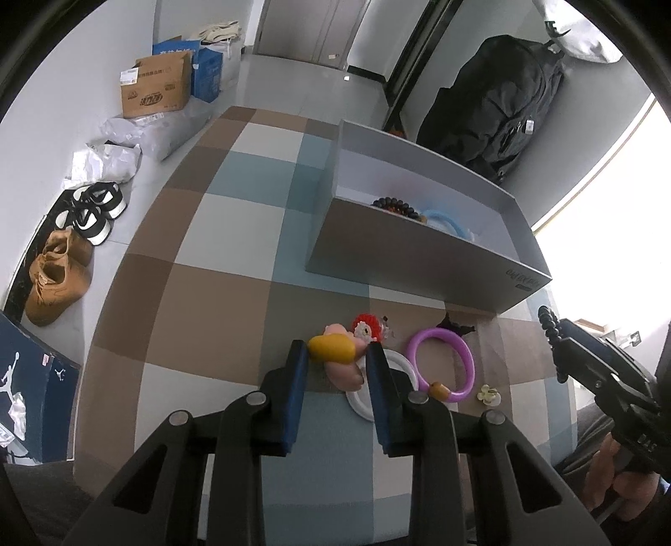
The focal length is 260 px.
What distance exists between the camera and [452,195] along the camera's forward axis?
0.209m

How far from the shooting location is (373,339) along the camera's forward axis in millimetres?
135

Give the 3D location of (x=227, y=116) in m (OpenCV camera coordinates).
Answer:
(-0.119, -0.188, 0.225)

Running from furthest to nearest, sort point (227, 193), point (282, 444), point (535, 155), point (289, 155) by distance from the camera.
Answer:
point (535, 155) → point (289, 155) → point (227, 193) → point (282, 444)

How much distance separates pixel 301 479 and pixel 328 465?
1.6 cm

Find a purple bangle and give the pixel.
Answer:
(445,363)

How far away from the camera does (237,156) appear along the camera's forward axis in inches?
7.73

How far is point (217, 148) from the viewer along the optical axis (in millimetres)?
194

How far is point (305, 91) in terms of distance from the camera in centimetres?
124.2

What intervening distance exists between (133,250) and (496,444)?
20.3 cm

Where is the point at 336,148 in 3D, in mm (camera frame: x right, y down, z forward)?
(1, -83, 141)

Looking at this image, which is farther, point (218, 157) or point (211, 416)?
point (218, 157)

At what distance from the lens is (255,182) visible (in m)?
0.187

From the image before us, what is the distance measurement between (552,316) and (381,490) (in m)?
0.148

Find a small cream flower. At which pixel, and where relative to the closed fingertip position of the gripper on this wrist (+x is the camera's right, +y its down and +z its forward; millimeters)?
[489,395], offset (109, 42, 17)

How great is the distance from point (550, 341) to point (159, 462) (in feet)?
0.631

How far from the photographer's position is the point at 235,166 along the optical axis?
189mm

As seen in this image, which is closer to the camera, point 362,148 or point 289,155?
point 362,148

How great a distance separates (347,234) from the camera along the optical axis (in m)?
0.131

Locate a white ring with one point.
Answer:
(399, 361)
